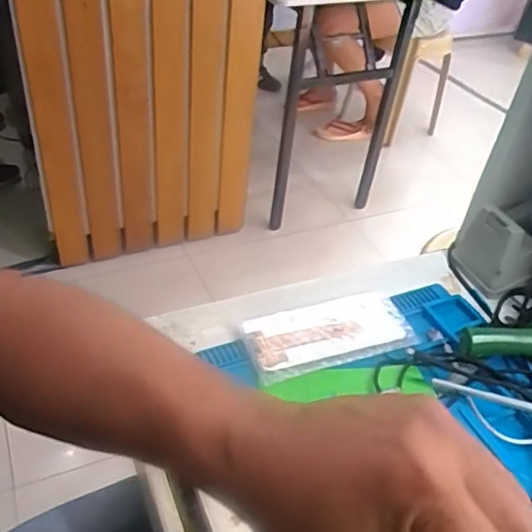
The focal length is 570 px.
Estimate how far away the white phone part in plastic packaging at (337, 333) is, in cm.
58.8
